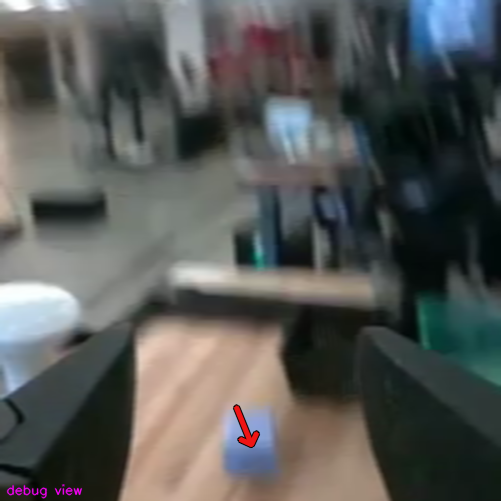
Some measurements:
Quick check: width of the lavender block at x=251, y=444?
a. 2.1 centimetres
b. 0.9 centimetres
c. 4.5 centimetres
c
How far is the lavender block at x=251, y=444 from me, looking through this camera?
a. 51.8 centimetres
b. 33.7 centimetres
a
